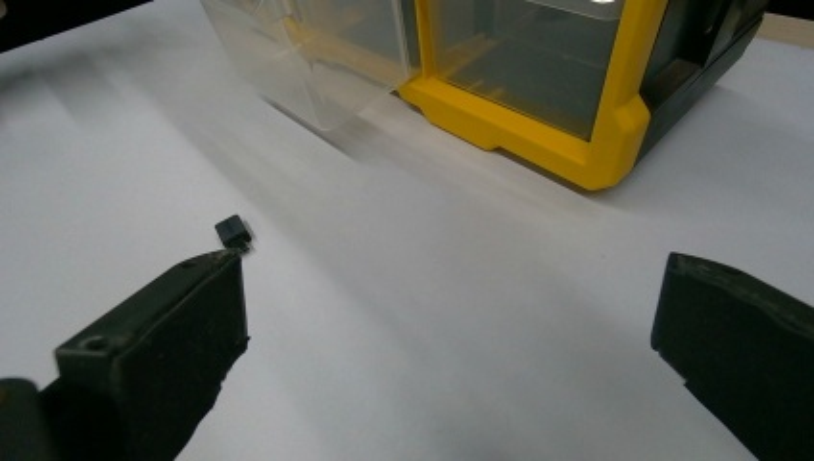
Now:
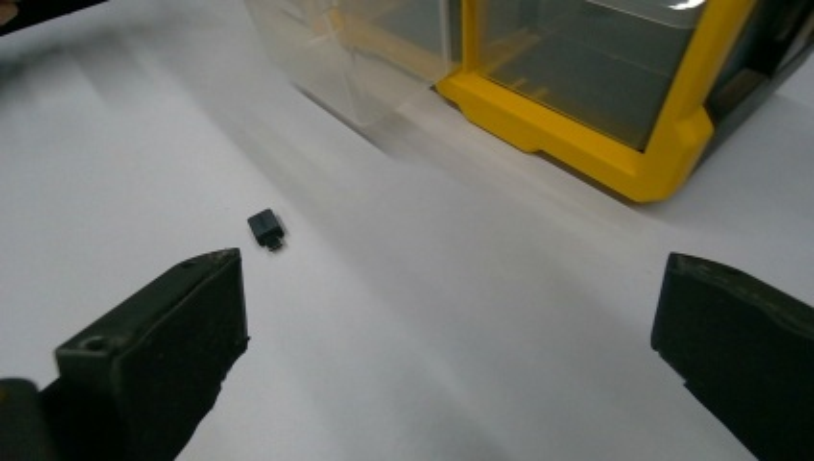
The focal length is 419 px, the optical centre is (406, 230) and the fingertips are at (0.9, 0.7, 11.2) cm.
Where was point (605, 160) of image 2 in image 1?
[557, 151]
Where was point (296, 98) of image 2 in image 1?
[263, 109]
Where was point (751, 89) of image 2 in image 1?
[686, 78]
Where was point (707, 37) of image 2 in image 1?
[630, 26]
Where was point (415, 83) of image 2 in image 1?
[377, 89]
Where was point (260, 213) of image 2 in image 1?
[228, 219]
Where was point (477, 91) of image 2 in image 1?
[437, 94]
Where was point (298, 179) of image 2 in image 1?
[265, 186]
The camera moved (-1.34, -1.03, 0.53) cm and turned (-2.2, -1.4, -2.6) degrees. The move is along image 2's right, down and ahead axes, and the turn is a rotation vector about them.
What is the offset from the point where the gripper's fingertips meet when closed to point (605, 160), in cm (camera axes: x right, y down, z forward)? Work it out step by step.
Same point in image 1: (557, 151)
Lens distortion: small
Without the rotation = (557, 151) rotated by (2.2, 1.4, 2.6) degrees = (574, 141)
Parallax in x = 574 - 605 = -31 px
Pixels from centre = 574 - 406 = 168 px
Depth = (focal length * move right - pixels from centre * move ahead) / parallax = (419 * (-1.34) - 168 * 0.53) / (-31) = (-561.46 - 89.04) / (-31) = -650.5 / (-31) = 21.0 cm
Right of the camera = (x - centre x) * depth / focal length = (605 - 406) * 21.0 / 419 = 10.0 cm
Down from the camera = (y - centre y) * depth / focal length = (160 - 230) * 21.0 / 419 = -3.5 cm
From the fingertips = (right, down, depth) - fingertips = (10.0, -3.5, 21.0) - (0.9, 0.7, 11.2) = (9.1, -4.2, 9.8) cm
Between the fingers? no
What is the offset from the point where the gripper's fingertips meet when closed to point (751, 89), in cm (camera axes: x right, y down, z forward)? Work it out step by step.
Same point in image 1: (686, 78)
Lens distortion: small
Without the rotation = (686, 78) rotated by (2.2, 1.4, 2.6) degrees = (713, 70)
Parallax in x = 713 - 751 = -38 px
Pixels from centre = 713 - 406 = 307 px
Depth = (focal length * move right - pixels from centre * move ahead) / parallax = (419 * (-1.34) - 307 * 0.53) / (-38) = (-561.46 - 162.71) / (-38) = -724.17 / (-38) = 19.1 cm
Right of the camera ~ 15.9 cm
Down from the camera ~ -6.5 cm
From the fingertips = (right, down, depth) - fingertips = (15.9, -6.5, 19.1) - (0.9, 0.7, 11.2) = (15.0, -7.2, 7.9) cm
Between the fingers? no
